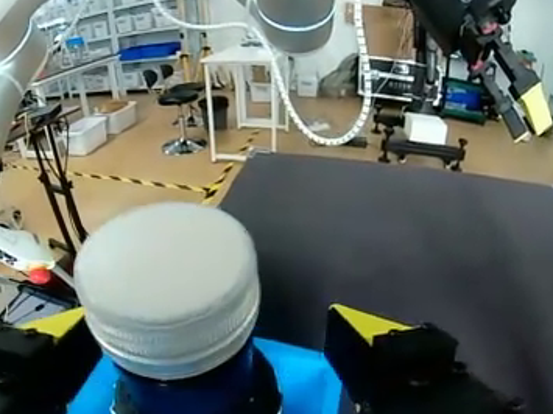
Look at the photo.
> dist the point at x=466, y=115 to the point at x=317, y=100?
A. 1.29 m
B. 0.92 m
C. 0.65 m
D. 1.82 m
D
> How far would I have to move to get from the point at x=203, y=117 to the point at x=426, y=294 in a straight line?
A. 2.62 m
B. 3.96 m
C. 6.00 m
A
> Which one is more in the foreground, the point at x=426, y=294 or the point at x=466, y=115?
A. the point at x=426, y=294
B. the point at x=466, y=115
A
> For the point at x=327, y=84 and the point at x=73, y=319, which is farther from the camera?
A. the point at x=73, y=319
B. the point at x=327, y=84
B
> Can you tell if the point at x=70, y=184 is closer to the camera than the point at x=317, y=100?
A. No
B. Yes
B
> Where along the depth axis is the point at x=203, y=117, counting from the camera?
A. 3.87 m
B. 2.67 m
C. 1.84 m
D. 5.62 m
B
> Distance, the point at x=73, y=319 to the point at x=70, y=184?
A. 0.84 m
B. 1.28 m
B
